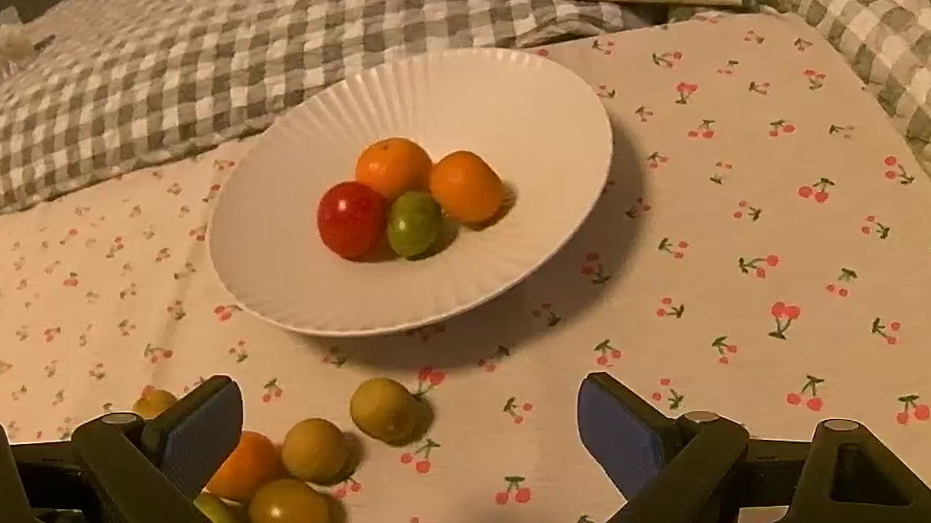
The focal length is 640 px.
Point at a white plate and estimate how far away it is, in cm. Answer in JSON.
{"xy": [523, 101], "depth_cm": 35.1}
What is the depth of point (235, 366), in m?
0.314
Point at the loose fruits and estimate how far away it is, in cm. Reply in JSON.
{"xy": [290, 513], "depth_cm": 22.5}
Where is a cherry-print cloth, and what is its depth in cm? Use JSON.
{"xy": [798, 239], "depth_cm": 24.6}
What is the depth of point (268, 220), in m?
0.350
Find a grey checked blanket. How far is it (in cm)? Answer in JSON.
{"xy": [205, 41], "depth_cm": 50.0}
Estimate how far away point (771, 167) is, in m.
0.276
